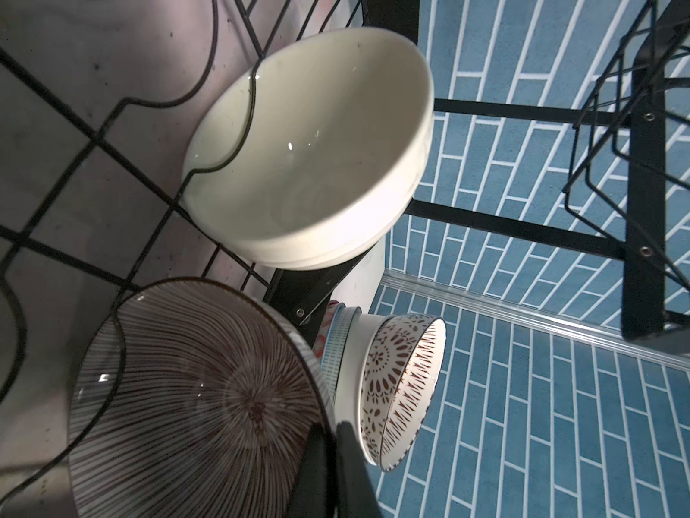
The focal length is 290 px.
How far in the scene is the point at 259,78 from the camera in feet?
0.511

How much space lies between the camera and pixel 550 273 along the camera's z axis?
64.5cm

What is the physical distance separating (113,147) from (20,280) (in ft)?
0.186

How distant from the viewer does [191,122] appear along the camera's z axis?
14.8 cm

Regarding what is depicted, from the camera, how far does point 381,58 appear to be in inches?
5.25

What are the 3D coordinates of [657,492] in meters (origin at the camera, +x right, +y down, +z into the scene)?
(0.552, 0.387, 0.532)

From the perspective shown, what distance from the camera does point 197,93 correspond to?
0.149 m

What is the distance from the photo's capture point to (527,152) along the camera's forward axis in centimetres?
49.2

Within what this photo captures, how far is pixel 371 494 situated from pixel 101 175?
14.2 centimetres

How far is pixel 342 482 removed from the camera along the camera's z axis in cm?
6.8

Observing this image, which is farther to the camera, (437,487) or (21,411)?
(437,487)

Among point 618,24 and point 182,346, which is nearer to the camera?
point 182,346

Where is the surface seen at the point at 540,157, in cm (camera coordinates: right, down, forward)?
(30.9, -15.0, 49.1)

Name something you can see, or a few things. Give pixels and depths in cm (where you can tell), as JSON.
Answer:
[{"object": "brown-striped bowl", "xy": [193, 404], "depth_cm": 13.4}, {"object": "cream bowl", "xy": [310, 147]}]

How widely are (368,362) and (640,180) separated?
199 mm

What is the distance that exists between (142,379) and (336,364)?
118 millimetres

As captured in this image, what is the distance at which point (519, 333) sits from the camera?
0.731 metres

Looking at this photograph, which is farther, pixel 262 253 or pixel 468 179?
pixel 468 179
